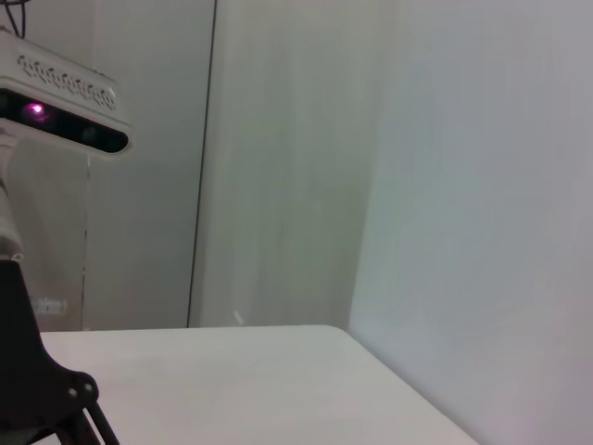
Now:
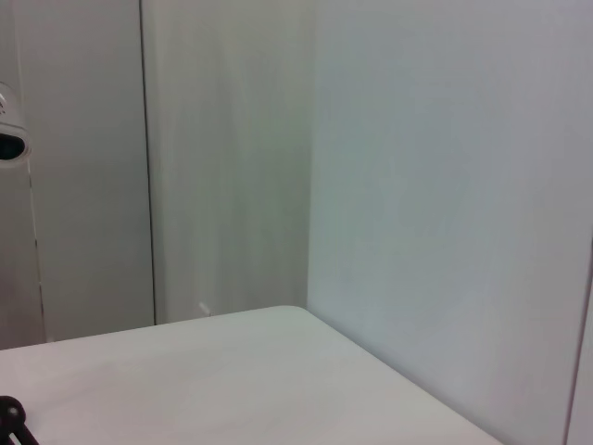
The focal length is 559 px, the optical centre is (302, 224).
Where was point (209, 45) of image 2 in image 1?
[277, 63]
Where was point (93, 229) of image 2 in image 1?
[141, 227]
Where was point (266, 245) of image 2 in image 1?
[309, 262]
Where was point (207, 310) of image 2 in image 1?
[240, 320]
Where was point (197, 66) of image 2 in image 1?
[262, 81]
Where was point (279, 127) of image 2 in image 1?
[336, 149]
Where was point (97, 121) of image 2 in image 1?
[159, 124]
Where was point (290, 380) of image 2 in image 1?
[325, 399]
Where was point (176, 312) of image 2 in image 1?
[209, 318]
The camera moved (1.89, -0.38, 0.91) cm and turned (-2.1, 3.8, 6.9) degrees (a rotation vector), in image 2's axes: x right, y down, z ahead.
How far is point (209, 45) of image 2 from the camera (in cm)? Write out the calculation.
In image 1: (277, 63)
Lens distortion: small
Corrected for the turn = (277, 63) rotated by (2.1, -3.8, -6.9) degrees = (218, 46)
Disparity in x = 218 - 209 = 9 px, too small to triangulate
Depth ≈ 128.3 cm
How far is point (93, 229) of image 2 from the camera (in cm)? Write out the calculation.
In image 1: (141, 227)
Lens distortion: small
Corrected for the turn = (141, 227) rotated by (2.1, -3.8, -6.9) degrees = (100, 228)
Disparity in x = 100 - 93 = 7 px, too small to triangulate
Depth ≈ 182.3 cm
